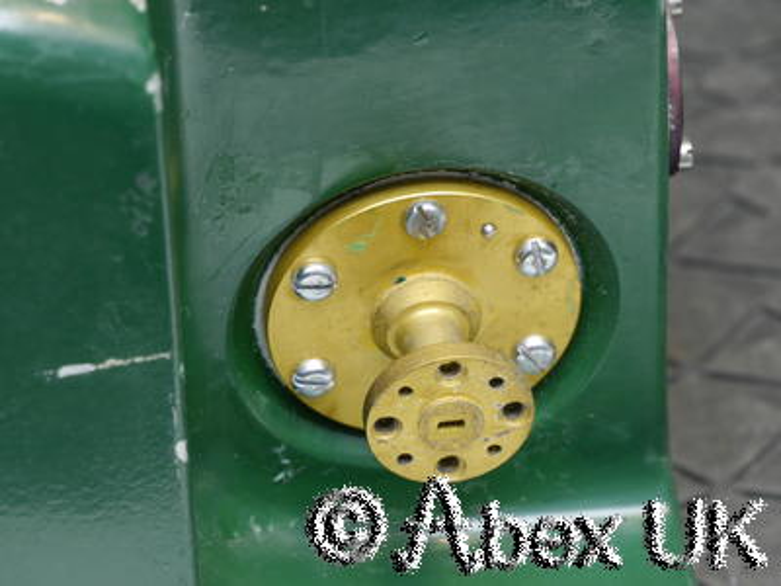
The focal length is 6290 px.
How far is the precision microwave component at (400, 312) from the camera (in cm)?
72.3
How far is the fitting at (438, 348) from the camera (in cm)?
72.3
